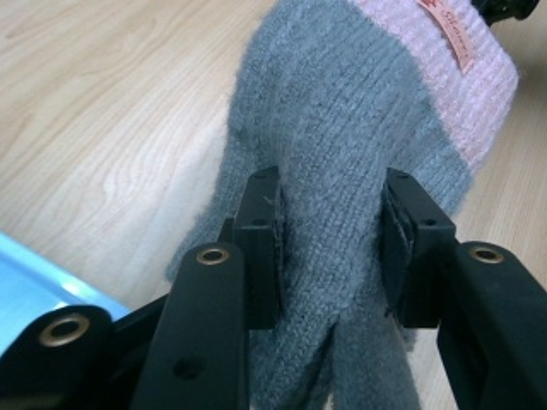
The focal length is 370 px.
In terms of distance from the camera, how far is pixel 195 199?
0.239 meters

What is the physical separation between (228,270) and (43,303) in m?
0.177

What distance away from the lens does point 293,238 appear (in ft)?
0.319

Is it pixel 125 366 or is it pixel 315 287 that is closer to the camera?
pixel 125 366

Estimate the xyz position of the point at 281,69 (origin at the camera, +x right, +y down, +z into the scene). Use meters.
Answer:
(0.002, -0.040, 0.109)

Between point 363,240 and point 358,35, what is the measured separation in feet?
0.191

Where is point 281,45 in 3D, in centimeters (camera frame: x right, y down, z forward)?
(0.2, -4.8, 11.0)

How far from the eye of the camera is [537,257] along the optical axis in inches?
9.60

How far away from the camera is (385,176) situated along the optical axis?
9.9 centimetres

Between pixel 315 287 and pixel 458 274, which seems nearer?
pixel 458 274

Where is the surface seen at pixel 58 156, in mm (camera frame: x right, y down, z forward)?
(-135, -31, 244)

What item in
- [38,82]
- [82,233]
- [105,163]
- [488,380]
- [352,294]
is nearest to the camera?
[488,380]

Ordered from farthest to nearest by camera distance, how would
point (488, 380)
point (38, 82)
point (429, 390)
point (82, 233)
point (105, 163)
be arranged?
point (38, 82) → point (105, 163) → point (82, 233) → point (429, 390) → point (488, 380)

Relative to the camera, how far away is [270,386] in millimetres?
91

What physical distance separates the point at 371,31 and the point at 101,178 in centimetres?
19.4

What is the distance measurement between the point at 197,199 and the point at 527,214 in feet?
0.778

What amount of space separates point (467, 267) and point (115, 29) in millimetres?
320

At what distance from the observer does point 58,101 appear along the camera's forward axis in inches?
10.37

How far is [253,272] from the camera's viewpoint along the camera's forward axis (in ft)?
0.264

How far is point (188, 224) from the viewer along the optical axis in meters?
0.231

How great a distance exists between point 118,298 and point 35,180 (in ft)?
0.306

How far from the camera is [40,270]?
134 mm
